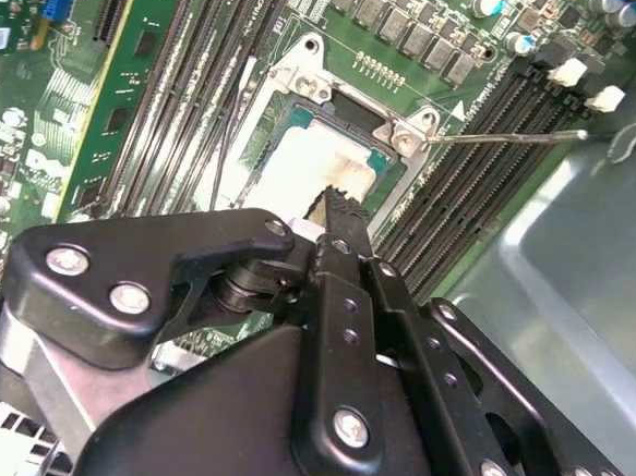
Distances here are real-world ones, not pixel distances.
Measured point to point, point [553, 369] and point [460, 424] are 0.10 meters apart.
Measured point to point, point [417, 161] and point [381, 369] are 0.12 meters apart.
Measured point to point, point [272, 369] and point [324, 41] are 0.13 meters apart.
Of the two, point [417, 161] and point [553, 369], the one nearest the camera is point [553, 369].
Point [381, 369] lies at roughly 0.09 meters from the camera.
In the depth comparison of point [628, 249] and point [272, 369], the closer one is point [272, 369].
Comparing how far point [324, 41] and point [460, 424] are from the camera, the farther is point [324, 41].
